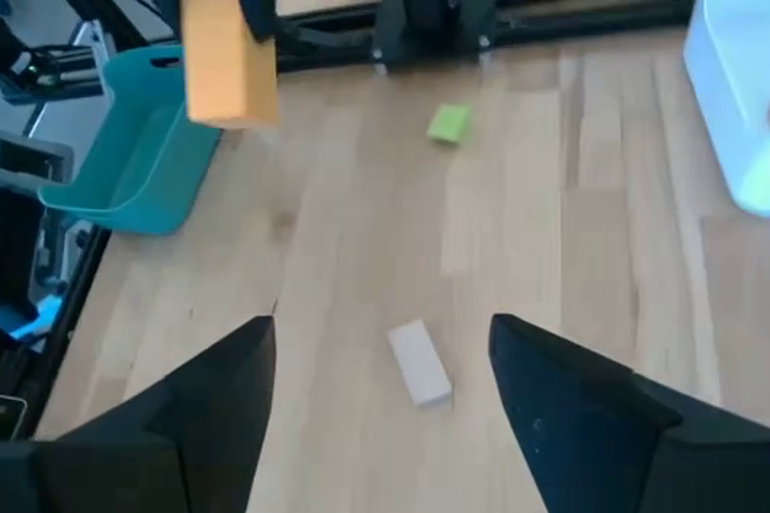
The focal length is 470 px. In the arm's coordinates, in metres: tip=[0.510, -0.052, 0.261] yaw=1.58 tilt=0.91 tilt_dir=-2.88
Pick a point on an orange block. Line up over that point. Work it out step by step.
Orange block: at (228, 66)
Where the gripper would land: (477, 458)
Gap right in the picture ≈ -0.070 m
Gap up in the picture ≈ 0.138 m
Picture right, in the arm's axes = (cos(yaw), sin(yaw)) = (cos(1.58), sin(1.58)) = (-0.009, 1.000)
Picture up, in the arm's axes = (-sin(yaw), cos(yaw)) = (-1.000, -0.009)
Move = gap right × picture right + gap up × picture up = -0.070 × (-0.009, 1.000) + 0.138 × (-1.000, -0.009) = (-0.137, -0.071) m
Target = tip + move = (0.510, -0.052) + (-0.137, -0.071) = (0.373, -0.123) m
Length of the move = √((-0.137)² + (-0.071)²) = 0.154 m
Lined up to begin with (within 0.02 m)? 0.154 ≥ 0.02, so no
